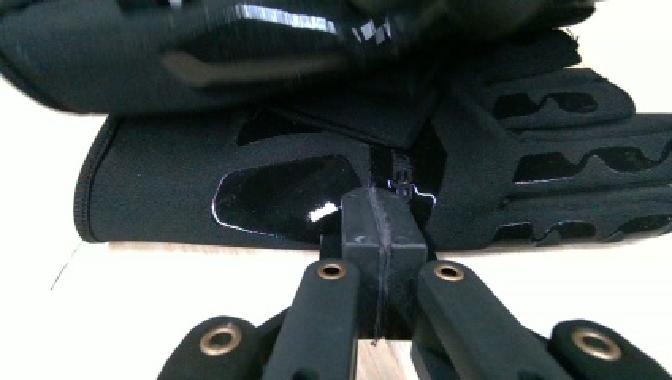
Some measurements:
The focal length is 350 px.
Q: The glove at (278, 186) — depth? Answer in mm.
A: The distance between the lens and the glove at (278, 186) is 116 mm.
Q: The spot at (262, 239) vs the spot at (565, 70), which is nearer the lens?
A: Checking the spot at (262, 239) against the spot at (565, 70), the one with less depth is the spot at (262, 239).
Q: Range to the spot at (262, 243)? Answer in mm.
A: From where the picture was taken, the spot at (262, 243) is about 108 mm away.
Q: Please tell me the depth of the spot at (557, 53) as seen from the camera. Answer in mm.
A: The distance from the camera to the spot at (557, 53) is 138 mm.
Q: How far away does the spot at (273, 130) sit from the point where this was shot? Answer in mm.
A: Relative to the camera, the spot at (273, 130) sits at a depth of 125 mm.
